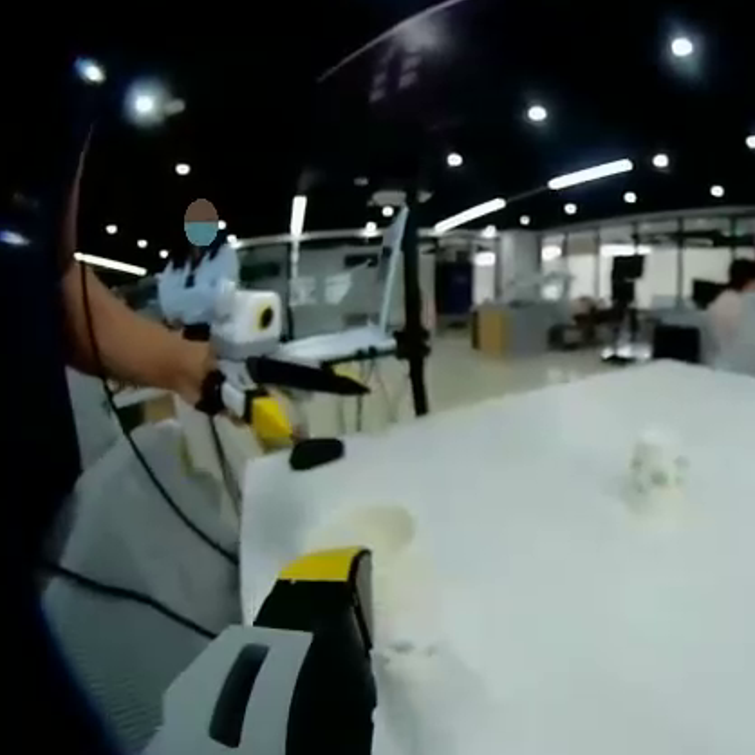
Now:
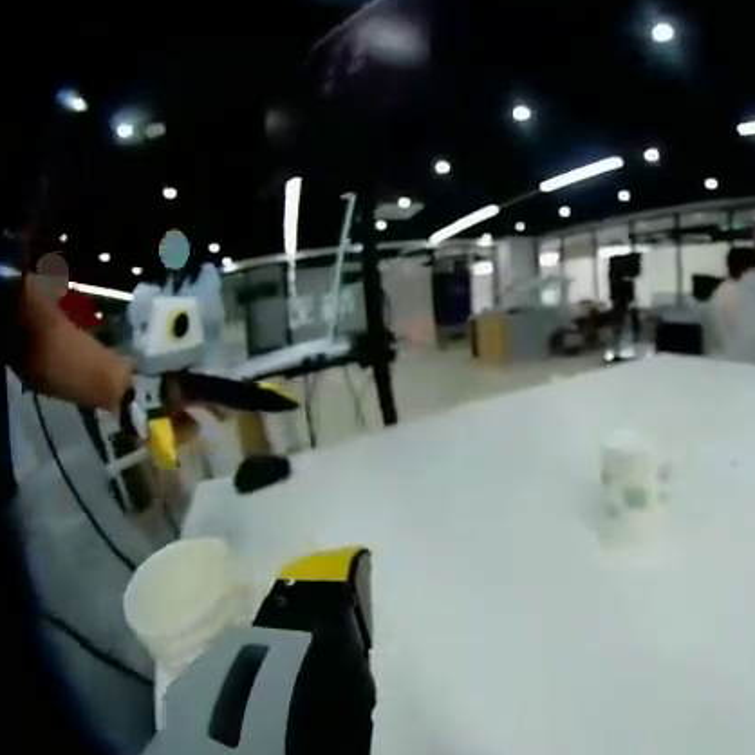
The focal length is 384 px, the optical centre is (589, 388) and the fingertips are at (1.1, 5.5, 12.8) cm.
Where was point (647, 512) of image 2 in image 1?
[654, 512]
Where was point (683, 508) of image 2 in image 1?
[685, 510]
